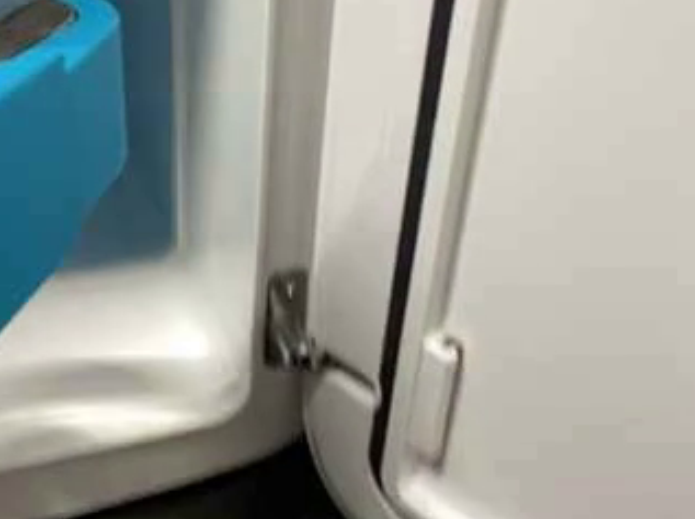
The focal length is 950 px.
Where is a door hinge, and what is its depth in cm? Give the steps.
Position in the image: (290, 349)
Edge pixels: (285, 270), (296, 370)
Span in pixels = sqrt((296 - 285)^2 + (370 - 270)^2) = 101 px
Physical span: about 2.8 cm
Depth = focal length * physical span / span in pixels = 950 * 2.8 / 101 = 26.3 cm
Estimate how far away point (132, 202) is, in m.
0.353
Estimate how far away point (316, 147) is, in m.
0.240
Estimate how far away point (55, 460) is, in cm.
26.8
